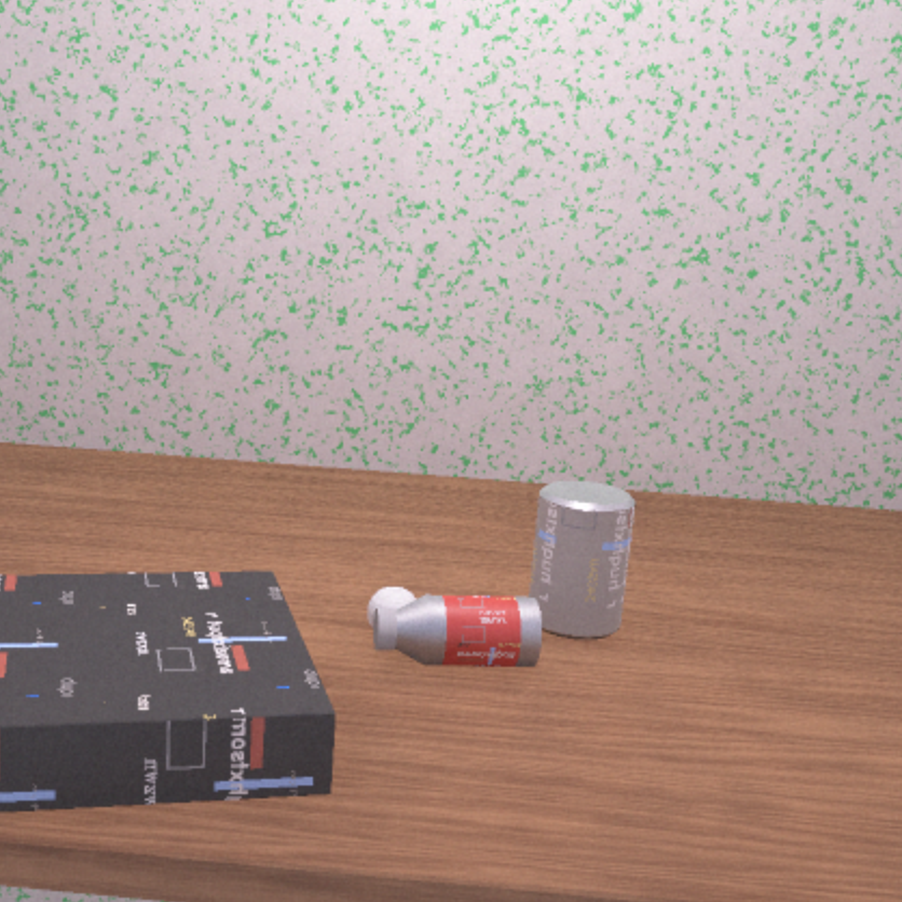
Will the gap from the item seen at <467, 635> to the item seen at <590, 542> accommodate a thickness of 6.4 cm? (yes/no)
No
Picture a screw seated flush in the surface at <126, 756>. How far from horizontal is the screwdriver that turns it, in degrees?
0
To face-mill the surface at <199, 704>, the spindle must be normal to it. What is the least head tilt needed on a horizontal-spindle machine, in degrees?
90
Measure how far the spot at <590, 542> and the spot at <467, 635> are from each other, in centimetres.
13.3
